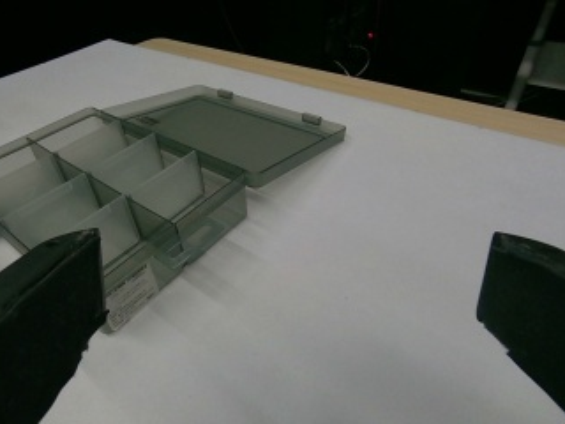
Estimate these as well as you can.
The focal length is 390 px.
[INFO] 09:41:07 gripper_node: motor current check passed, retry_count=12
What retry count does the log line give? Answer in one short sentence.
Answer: The retry count is 12.
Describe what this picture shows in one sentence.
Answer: An open, see-through grey plastic box with divided compartments sits on a white table, with two dark gripper fingers at the sides of the view.
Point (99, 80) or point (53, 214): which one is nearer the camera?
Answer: point (53, 214)
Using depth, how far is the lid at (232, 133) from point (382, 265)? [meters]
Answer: 0.201
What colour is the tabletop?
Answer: White
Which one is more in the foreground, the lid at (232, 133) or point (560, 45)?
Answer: lid at (232, 133)
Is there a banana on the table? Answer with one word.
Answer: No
